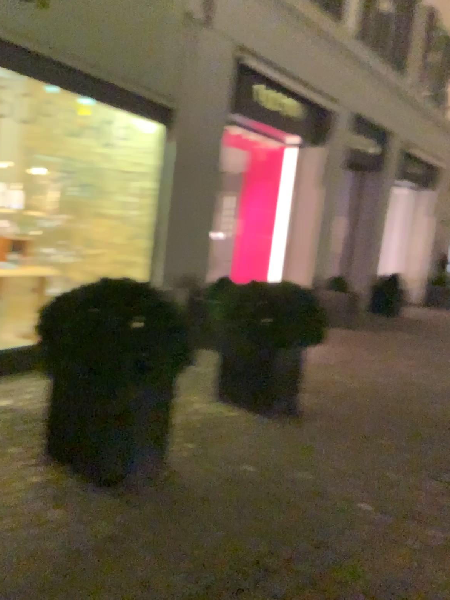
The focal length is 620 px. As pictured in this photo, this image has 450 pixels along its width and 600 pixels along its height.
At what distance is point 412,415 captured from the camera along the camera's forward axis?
15.7 feet

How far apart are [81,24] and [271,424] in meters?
3.23

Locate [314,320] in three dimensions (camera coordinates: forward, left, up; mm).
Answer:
(4438, -645, -150)

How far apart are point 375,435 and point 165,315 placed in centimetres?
195

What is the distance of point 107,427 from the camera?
3.16 metres

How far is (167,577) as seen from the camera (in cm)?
240

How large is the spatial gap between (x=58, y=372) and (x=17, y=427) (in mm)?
562

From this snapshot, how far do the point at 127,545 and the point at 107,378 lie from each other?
2.72ft

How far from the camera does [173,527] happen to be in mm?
2748

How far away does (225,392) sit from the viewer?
15.5ft

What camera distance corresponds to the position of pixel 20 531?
2.57 meters

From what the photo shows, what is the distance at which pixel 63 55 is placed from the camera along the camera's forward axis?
4.47m

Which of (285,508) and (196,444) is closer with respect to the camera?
(285,508)

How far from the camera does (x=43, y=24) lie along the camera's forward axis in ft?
13.9

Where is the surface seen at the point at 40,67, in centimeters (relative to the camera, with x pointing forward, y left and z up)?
(434, 129, 164)

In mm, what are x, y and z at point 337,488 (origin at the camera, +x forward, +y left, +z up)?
(3371, -614, -1023)

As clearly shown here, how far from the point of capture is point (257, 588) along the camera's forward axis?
7.82 ft

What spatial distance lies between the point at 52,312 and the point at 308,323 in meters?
1.91

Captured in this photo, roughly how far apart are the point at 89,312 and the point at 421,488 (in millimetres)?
2101
